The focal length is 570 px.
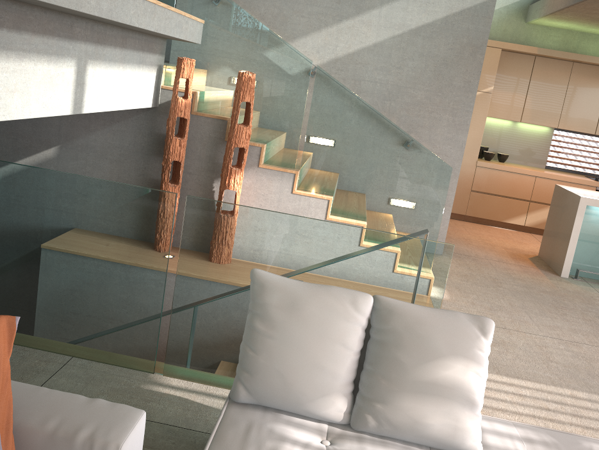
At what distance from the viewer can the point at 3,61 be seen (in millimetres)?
2618

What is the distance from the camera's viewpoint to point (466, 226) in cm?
789

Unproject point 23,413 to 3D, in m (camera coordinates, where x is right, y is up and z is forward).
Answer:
(-0.79, -0.53, 1.68)

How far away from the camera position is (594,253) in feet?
20.5

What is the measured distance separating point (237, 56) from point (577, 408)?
354cm

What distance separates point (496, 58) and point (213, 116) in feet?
15.4

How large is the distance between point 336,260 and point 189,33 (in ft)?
8.00

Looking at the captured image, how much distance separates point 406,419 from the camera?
6.94ft

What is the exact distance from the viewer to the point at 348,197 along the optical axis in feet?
16.0

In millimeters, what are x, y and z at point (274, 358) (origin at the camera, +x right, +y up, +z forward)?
(-92, -489, 2148)

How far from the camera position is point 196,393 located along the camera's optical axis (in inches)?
116

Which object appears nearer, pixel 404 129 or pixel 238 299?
pixel 238 299

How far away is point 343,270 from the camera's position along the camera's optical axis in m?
2.82

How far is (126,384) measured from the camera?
2930 millimetres

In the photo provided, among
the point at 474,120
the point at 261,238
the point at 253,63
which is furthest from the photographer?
the point at 474,120

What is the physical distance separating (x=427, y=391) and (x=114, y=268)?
1.69 metres

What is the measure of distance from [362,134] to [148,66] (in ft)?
5.98

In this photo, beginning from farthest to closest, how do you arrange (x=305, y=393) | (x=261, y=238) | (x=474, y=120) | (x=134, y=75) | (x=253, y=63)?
(x=474, y=120), (x=253, y=63), (x=134, y=75), (x=261, y=238), (x=305, y=393)

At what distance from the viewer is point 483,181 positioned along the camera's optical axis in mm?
8029

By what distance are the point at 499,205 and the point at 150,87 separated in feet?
18.0

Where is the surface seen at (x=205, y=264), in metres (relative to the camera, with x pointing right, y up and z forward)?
(-0.47, -0.20, 2.89)

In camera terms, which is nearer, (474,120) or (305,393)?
(305,393)
